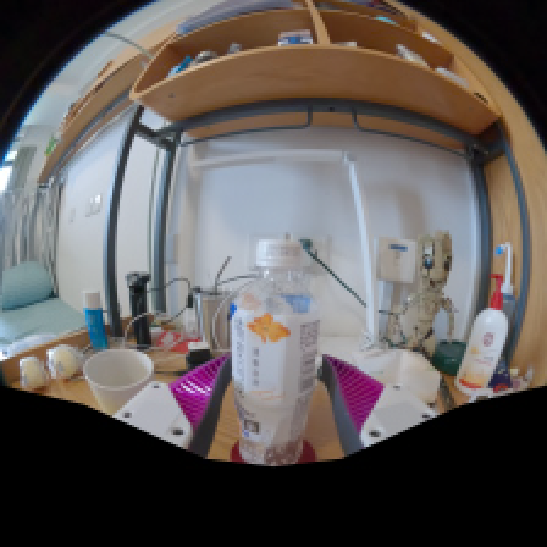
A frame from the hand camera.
Input: How far away does the wooden desk seen at (223, 433) sit from the point where this was shot? Round it.
Output: 19 cm
Input: For this image, determine the depth of the white cup seen at (115, 374). Round it.
Output: 18 cm
Input: The small blue bottle seen at (96, 321) vs the surface at (118, 382), which is nearer the lens?
Output: The surface at (118, 382)
